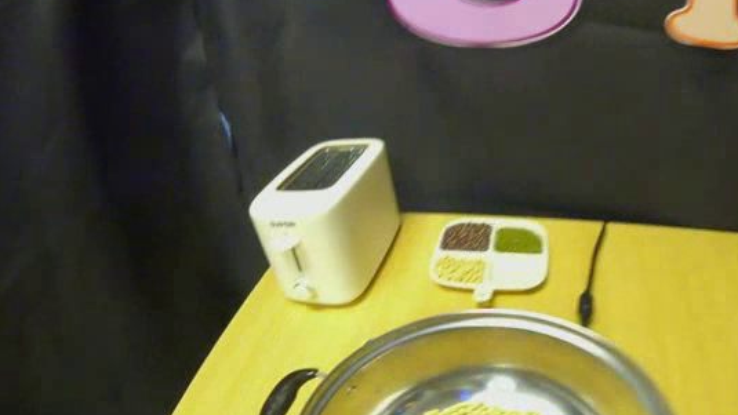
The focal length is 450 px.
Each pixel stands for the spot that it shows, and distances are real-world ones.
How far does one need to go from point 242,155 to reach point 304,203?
0.30 meters

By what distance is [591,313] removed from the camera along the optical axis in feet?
1.41

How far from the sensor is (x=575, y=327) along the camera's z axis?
0.995 ft

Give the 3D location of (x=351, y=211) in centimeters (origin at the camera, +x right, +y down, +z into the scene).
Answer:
(-2.1, 0.5, 49.8)

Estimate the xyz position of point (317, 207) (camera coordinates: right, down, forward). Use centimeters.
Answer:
(-5.4, -0.1, 46.6)

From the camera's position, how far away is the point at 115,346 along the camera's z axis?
0.50 meters

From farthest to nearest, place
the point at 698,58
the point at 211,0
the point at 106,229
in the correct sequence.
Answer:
the point at 211,0 > the point at 106,229 > the point at 698,58

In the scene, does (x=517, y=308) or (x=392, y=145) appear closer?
(x=517, y=308)

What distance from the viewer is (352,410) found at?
32.0 centimetres

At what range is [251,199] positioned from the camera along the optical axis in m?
0.77

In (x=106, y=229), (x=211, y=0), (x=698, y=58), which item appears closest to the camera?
(x=698, y=58)

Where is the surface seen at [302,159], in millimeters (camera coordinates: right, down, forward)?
(-89, -75, 584)

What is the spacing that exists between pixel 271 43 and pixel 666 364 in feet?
2.29

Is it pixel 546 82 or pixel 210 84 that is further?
pixel 210 84

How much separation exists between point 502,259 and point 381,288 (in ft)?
0.54

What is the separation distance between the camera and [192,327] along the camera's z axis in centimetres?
63.6

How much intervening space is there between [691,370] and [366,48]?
59.8cm

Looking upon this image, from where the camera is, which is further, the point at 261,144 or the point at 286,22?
the point at 261,144

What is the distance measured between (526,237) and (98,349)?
0.61 metres

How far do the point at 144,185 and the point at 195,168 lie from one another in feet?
0.35

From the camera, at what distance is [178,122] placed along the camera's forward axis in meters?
0.63

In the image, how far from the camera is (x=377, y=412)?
335 millimetres

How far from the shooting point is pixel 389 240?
0.61 meters
